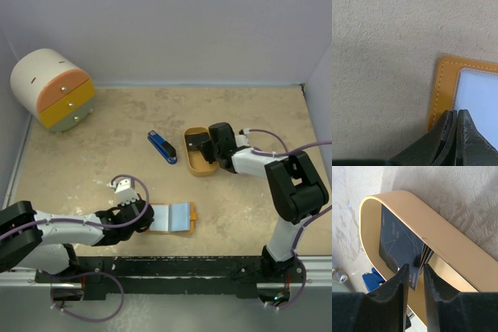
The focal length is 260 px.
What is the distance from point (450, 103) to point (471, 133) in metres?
0.054

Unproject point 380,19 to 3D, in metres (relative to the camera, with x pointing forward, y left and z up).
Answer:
(0.138, 0.017, 0.033)

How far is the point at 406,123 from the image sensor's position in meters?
0.149

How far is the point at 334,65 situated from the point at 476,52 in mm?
79

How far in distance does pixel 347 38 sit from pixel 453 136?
0.072 m

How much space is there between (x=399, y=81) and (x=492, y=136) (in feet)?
0.229

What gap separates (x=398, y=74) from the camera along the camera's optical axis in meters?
0.144

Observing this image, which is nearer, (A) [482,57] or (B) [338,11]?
(B) [338,11]

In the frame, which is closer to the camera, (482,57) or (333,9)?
(333,9)

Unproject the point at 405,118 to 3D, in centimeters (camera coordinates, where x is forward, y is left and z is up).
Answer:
(14.8, 0.5, -1.9)

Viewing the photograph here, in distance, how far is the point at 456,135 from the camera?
103 mm

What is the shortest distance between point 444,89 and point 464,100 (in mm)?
15

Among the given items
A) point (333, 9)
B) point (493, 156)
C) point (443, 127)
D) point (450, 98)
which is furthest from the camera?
point (450, 98)

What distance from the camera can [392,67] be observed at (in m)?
0.143

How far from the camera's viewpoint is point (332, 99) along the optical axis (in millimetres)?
137

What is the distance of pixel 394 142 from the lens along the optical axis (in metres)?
0.149

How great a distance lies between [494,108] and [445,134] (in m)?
0.070

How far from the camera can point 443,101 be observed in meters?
0.153

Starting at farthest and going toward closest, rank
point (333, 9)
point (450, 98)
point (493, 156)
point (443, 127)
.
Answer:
point (450, 98) → point (333, 9) → point (443, 127) → point (493, 156)

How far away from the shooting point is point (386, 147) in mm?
148

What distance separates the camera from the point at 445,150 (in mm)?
88

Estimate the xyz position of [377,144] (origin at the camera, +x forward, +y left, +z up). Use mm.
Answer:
(146, 19, -32)
